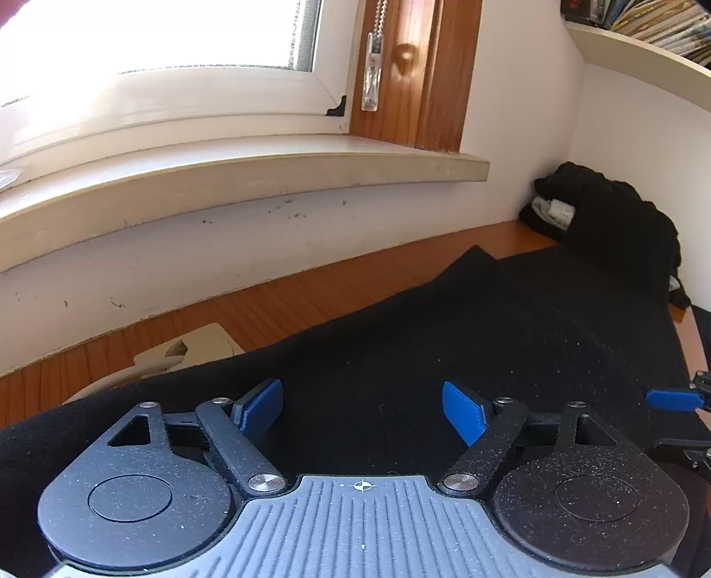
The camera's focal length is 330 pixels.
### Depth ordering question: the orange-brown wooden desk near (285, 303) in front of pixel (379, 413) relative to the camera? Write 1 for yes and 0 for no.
0

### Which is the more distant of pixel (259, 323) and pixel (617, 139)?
Pixel (617, 139).

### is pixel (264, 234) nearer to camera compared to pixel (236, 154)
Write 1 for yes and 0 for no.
0

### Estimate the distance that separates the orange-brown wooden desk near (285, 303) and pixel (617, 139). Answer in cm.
Approx. 86 centimetres.

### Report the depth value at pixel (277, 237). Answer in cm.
Approx. 26 centimetres.

